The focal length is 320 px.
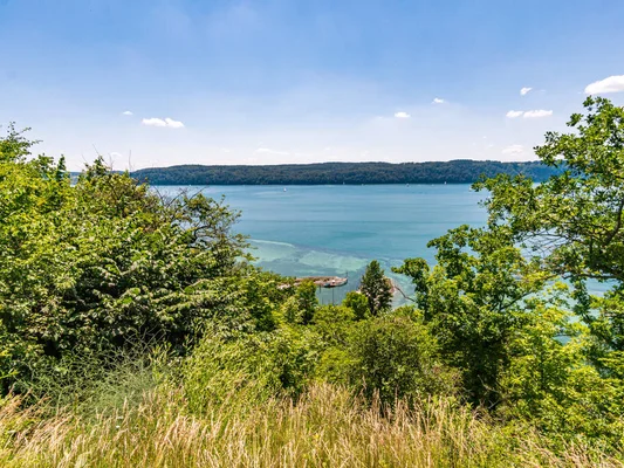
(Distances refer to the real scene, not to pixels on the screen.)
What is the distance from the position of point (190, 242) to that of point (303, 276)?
3502 centimetres

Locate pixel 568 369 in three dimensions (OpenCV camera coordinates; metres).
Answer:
(6.20, 3.27, 7.59)

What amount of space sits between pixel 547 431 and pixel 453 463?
5067 mm

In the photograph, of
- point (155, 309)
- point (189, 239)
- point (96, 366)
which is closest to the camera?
point (96, 366)

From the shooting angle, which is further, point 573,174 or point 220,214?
point 220,214

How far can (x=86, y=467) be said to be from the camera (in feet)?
7.37

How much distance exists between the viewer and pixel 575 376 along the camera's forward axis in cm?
721

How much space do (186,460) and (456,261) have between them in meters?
12.6

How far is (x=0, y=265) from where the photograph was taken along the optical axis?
506 cm

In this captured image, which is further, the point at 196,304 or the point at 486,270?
the point at 486,270

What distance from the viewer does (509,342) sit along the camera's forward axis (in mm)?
10795

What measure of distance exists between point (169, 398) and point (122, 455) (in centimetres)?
83

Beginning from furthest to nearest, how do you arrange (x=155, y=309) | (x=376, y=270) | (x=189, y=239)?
(x=376, y=270)
(x=189, y=239)
(x=155, y=309)

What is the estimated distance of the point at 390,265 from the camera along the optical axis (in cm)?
4839

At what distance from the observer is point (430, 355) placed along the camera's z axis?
10.8 meters

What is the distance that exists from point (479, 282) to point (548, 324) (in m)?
3.13

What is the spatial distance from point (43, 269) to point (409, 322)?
9.74 metres

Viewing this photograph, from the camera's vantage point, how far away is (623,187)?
19.5 ft

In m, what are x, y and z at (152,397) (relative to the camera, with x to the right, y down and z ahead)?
(-1.58, 1.63, 3.27)

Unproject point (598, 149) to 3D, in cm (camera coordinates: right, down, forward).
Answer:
(538, -159, 588)

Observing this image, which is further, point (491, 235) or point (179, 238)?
point (491, 235)

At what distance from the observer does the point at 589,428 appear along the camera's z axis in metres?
5.42

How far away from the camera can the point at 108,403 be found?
145 inches
